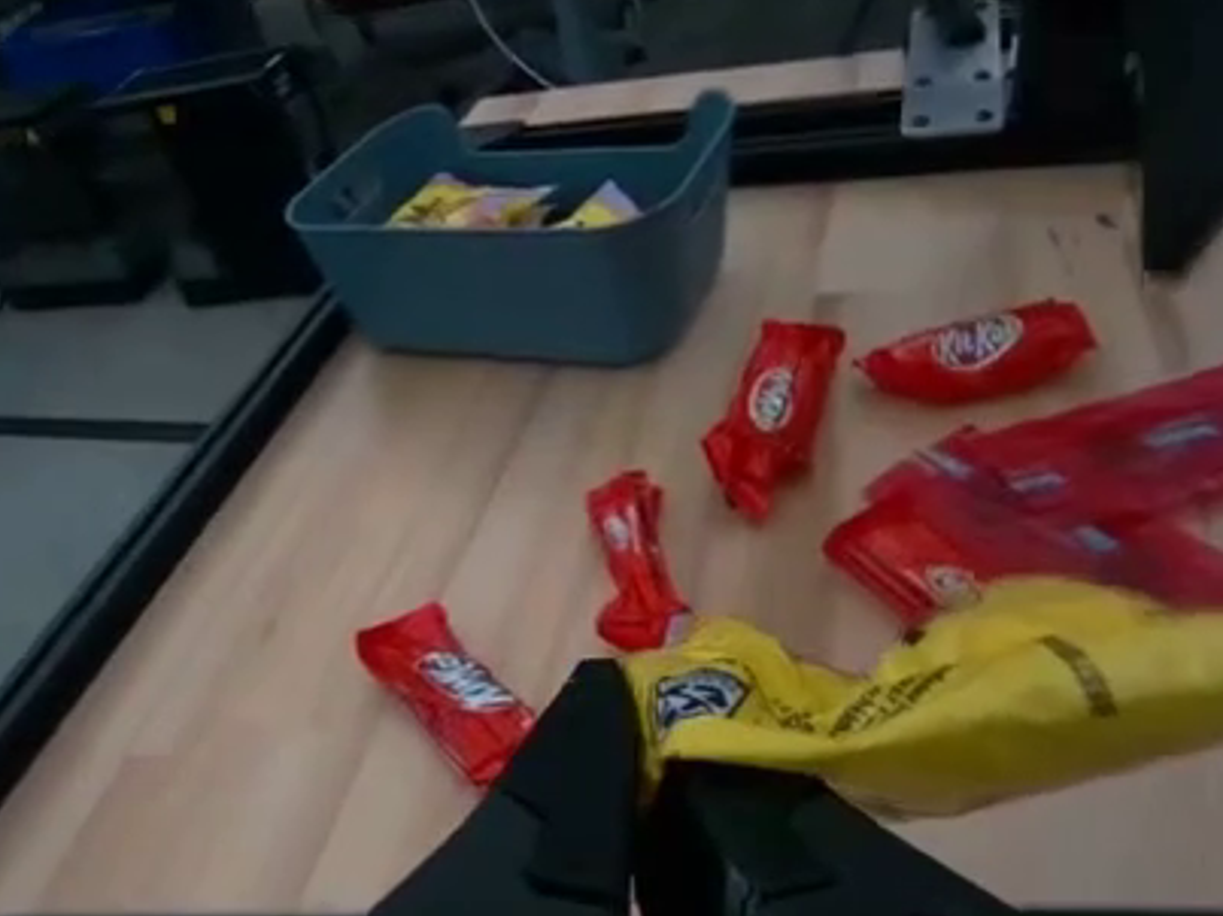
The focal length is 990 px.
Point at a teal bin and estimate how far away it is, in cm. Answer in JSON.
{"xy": [544, 295], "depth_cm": 43.6}
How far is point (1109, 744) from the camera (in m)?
0.072
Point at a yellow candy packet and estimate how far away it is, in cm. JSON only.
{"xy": [1069, 680], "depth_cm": 7.0}
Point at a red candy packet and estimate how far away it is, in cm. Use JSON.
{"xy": [474, 717], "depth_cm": 30.9}
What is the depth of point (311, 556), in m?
0.413
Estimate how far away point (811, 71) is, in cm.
64.4
